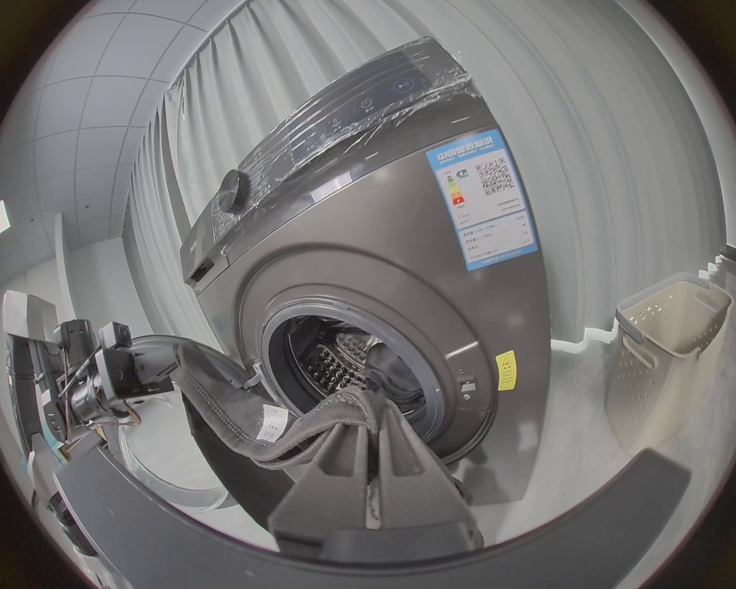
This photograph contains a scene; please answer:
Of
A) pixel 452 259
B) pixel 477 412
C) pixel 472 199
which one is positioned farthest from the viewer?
pixel 477 412

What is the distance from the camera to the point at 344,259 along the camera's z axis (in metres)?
0.209

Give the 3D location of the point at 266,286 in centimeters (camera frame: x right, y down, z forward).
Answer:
(-14.9, -1.2, 27.0)

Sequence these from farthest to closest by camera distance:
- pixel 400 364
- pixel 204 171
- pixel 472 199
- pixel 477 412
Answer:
pixel 204 171
pixel 400 364
pixel 477 412
pixel 472 199

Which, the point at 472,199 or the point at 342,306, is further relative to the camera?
the point at 342,306

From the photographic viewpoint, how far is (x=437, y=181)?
14.9 centimetres

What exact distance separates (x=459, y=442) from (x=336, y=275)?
306 millimetres

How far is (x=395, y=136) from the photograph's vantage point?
0.474 ft

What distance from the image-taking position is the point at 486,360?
18.9 cm

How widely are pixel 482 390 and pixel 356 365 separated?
0.471m

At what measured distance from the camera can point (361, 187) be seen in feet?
0.561

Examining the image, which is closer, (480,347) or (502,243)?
(502,243)

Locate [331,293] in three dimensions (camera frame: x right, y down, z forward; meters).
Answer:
(-0.044, -0.001, 0.236)

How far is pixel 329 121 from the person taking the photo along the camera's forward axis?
155mm

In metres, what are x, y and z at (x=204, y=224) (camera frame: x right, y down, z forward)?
(-0.285, -0.122, 0.274)

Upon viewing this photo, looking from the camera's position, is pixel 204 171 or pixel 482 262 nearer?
pixel 482 262

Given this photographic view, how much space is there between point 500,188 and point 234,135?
127.3 cm

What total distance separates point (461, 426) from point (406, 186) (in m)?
0.307

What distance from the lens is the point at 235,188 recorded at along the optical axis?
20.7cm

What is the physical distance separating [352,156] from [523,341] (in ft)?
0.804

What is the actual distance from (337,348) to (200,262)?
0.472 m

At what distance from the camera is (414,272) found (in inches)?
7.29

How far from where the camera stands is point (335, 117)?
15.1 centimetres
